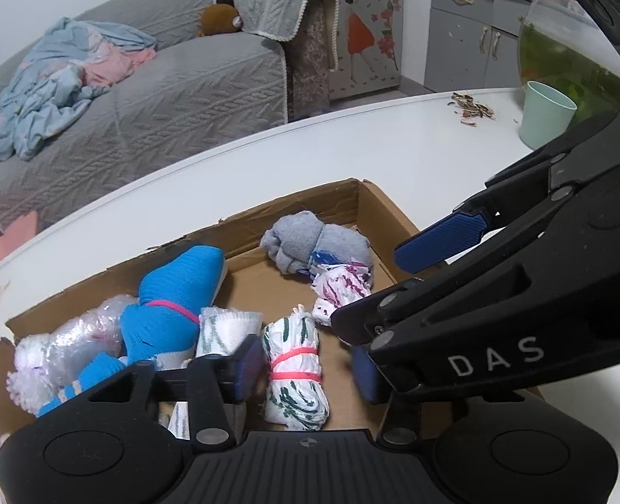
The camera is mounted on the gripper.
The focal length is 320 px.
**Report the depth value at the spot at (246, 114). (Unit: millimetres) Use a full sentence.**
Along the camera's viewing axis, the spot at (246, 114) is 975 millimetres out.

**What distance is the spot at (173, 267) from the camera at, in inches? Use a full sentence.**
The z-distance from the camera to the spot at (173, 267) is 7.1 inches.

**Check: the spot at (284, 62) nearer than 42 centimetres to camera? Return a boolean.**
False

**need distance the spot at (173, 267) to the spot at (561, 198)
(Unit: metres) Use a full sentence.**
The vector from the spot at (173, 267) to the spot at (561, 198) has a length of 0.191 metres.

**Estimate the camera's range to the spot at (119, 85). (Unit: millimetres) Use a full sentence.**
The range from the camera to the spot at (119, 85) is 827 millimetres.

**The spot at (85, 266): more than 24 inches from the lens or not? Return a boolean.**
False

